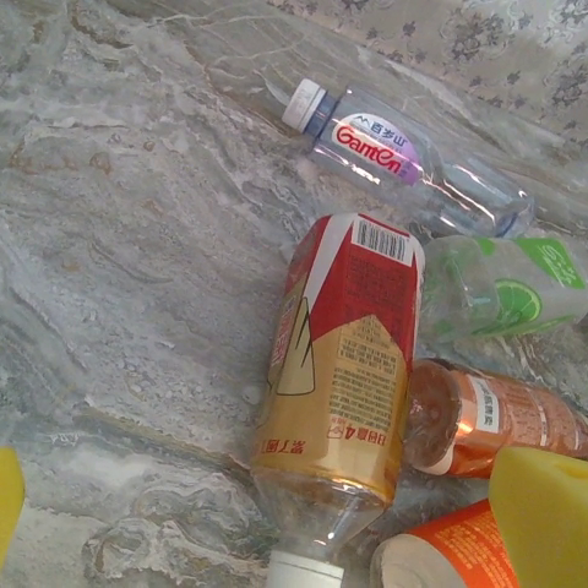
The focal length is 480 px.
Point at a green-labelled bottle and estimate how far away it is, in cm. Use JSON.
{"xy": [513, 284], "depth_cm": 27.4}
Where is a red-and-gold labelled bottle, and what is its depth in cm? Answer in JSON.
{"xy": [341, 368], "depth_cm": 21.1}
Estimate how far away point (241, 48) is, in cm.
38.0
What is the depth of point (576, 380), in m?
0.34
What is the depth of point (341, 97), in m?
0.31
